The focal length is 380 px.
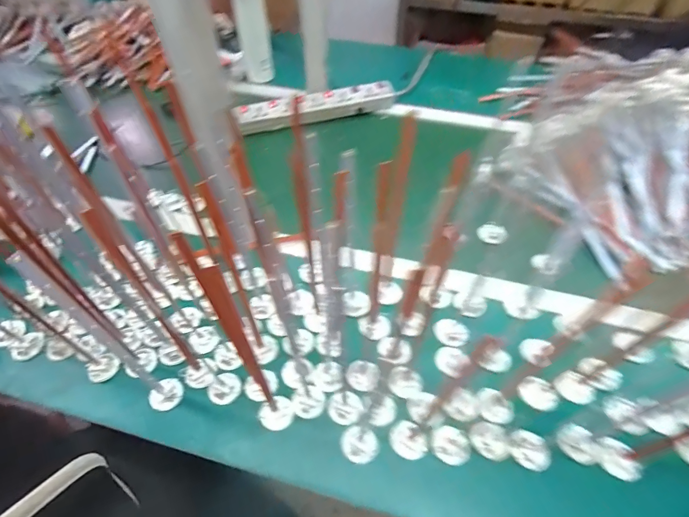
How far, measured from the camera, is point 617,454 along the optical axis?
0.42 meters

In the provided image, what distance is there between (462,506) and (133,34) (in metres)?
1.12

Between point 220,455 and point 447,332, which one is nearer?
point 220,455

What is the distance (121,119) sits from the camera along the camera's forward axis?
2.573ft

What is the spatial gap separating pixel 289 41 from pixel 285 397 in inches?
34.04

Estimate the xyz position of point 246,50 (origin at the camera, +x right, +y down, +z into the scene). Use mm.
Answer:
(-257, -548, 994)

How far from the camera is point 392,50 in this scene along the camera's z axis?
1.11 meters

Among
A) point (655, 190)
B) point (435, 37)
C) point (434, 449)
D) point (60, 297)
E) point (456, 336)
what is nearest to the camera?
point (60, 297)

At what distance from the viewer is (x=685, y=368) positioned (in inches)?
18.66

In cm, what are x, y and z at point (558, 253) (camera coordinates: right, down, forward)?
(37.4, -0.8, 65.9)

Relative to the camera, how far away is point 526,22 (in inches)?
61.90

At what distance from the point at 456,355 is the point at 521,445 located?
0.406 ft

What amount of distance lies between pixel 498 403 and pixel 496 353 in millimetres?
68

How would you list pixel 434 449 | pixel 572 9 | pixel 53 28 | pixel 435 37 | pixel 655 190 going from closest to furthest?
pixel 434 449
pixel 655 190
pixel 53 28
pixel 572 9
pixel 435 37

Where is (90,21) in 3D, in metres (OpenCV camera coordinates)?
(-0.654, -0.610, 0.972)

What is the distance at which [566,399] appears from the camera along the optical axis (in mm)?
454

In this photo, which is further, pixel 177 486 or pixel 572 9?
pixel 572 9

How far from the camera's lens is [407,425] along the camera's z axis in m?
0.45

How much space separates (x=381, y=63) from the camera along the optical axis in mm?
1125

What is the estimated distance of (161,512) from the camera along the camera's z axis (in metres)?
0.57

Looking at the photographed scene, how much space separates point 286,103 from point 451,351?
59.3 cm

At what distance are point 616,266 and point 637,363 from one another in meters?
0.17

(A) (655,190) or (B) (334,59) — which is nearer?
(A) (655,190)
